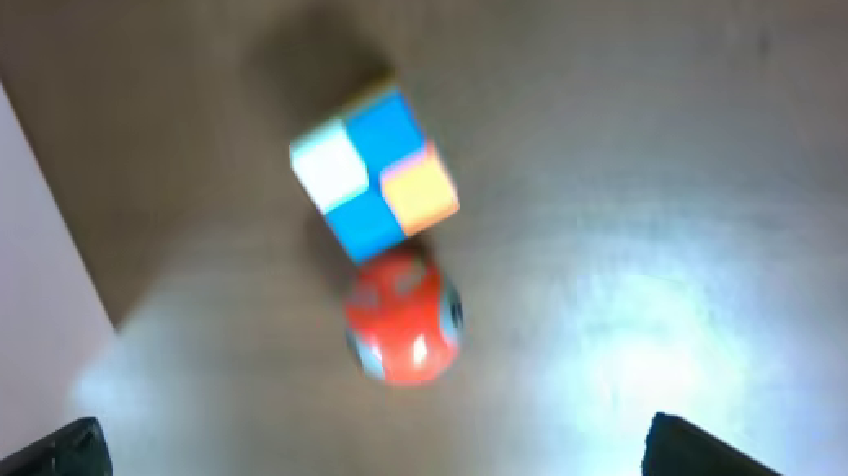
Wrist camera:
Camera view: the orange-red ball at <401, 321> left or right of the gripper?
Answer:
Right
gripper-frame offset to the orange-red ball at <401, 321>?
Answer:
Right by 1.6cm / down by 5.2cm / forward by 12.6cm
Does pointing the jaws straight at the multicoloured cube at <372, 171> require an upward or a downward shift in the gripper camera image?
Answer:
Up
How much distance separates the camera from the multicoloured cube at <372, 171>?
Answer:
20.4cm
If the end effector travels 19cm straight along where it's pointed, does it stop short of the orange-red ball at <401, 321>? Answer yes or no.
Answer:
No
